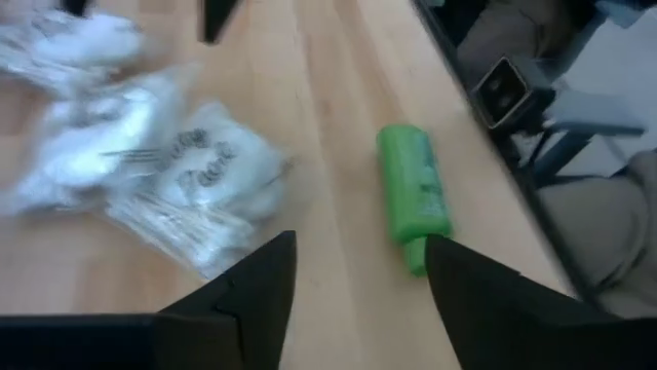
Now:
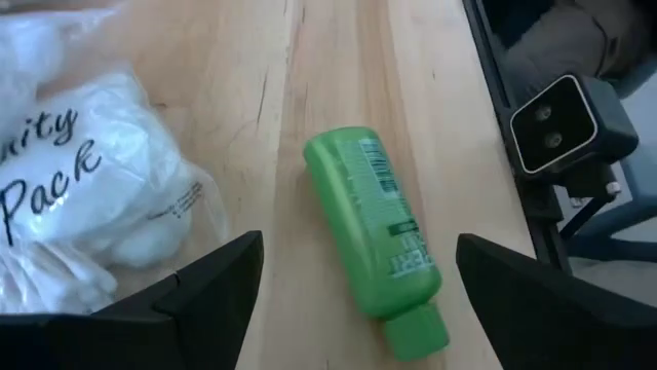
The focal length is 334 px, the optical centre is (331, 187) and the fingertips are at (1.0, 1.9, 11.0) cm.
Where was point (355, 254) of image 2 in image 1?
[398, 204]
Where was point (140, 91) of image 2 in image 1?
[228, 112]
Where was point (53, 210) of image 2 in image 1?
[215, 183]
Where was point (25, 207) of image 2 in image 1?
[196, 185]
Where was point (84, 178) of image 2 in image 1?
[226, 163]
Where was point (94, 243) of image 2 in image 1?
[235, 205]
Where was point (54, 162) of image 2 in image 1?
[203, 158]
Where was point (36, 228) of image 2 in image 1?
[208, 195]
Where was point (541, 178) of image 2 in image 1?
[502, 130]
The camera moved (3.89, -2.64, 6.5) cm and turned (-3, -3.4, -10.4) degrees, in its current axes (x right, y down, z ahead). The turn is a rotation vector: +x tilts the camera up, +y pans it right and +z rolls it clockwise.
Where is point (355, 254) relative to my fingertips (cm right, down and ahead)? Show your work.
In image 1: (398, 204)
Lens distortion: small
Corrected for the turn = (398, 204) rotated by (3, 3.4, 10.4) degrees = (416, 200)
Parallax in x = 416 - 355 = 61 px
Pixels from centre = 416 - 331 = 85 px
Depth = (focal length · move right - pixels from centre · move ahead) / parallax = (334 · 3.89 - 85 · 6.5) / 61 = (1299.26 - 552.5) / 61 = 746.76 / 61 = 12.2 cm
Right of the camera = (x - centre x) · depth / focal length = (355 - 331) · 12.2 / 334 = 0.9 cm
Down from the camera = (y - centre y) · depth / focal length = (254 - 187) · 12.2 / 334 = 2.4 cm
From the fingertips = (right, down, depth) - fingertips = (0.9, 2.4, 12.2) - (1.0, 1.9, 11.0) = (-0.1, 0.5, 1.2) cm
If I closed now, would that point be between the fingertips? maybe
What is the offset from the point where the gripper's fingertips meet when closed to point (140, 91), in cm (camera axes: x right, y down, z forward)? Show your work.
In image 1: (228, 112)
Lens distortion: small
Corrected for the turn = (228, 112) rotated by (3, 3.4, 10.4) degrees = (265, 79)
Parallax in x = 265 - 140 = 125 px
Pixels from centre = 265 - 331 = -66 px
Depth = (focal length · move right - pixels from centre · move ahead) / parallax = (334 · 3.89 - (-66) · 6.5) / 125 = (1299.26 - (-429)) / 125 = 1728.26 / 125 = 13.8 cm
Right of the camera = (x - centre x) · depth / focal length = (140 - 331) · 13.8 / 334 = -7.9 cm
Down from the camera = (y - centre y) · depth / focal length = (91 - 187) · 13.8 / 334 = -4.0 cm
From the fingertips = (right, down, depth) - fingertips = (-7.9, -4.0, 13.8) - (1.0, 1.9, 11.0) = (-8.9, -5.9, 2.8) cm
If I closed now, would that point be between the fingertips? no
